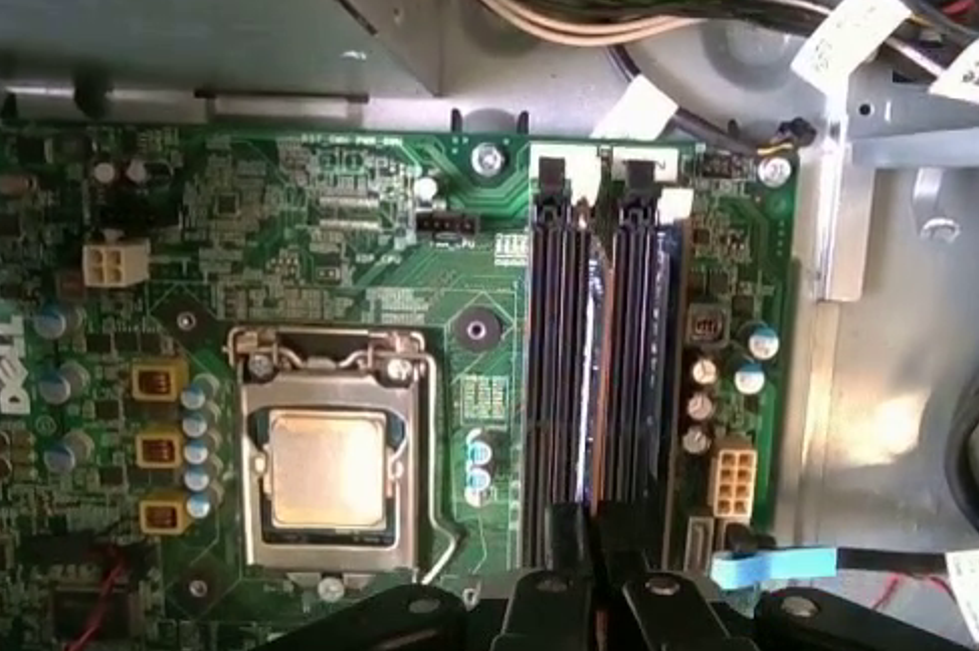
The width of the square silver processor chip seen at (330,457) is 3 centimeters.
The scene depth at the square silver processor chip seen at (330,457) is 21 centimeters.
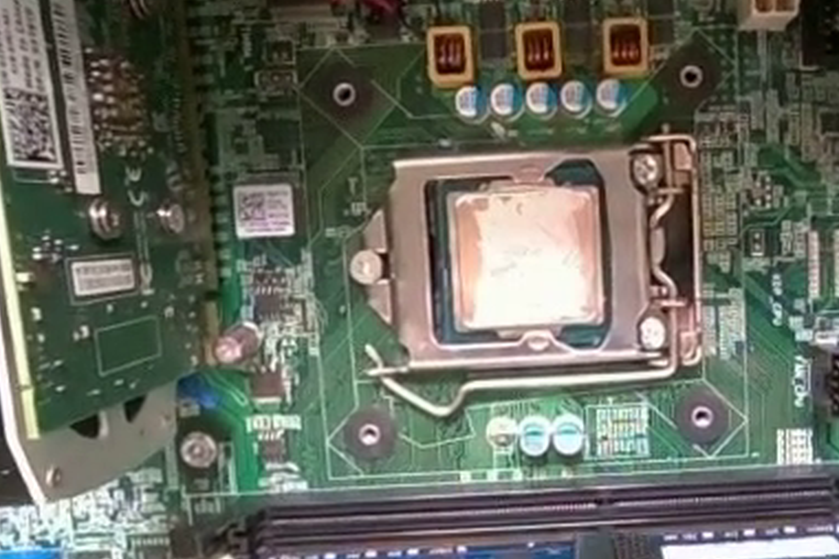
The scene depth at the square silver processor chip seen at (527,243) is 19 centimeters.
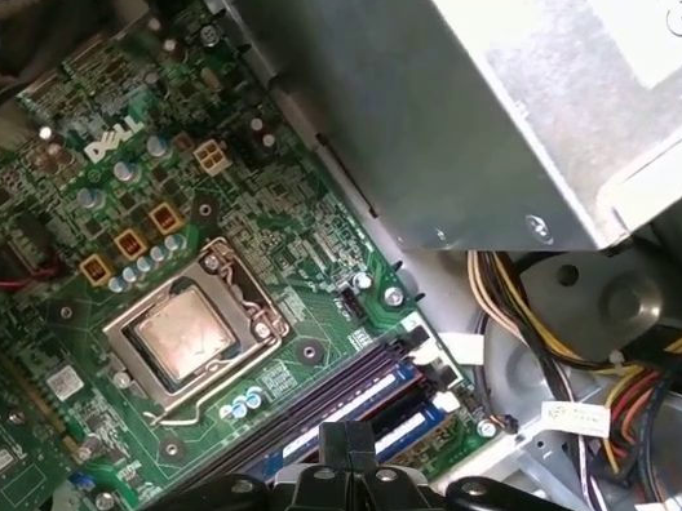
The scene depth at the square silver processor chip seen at (184,334) is 22 centimeters.
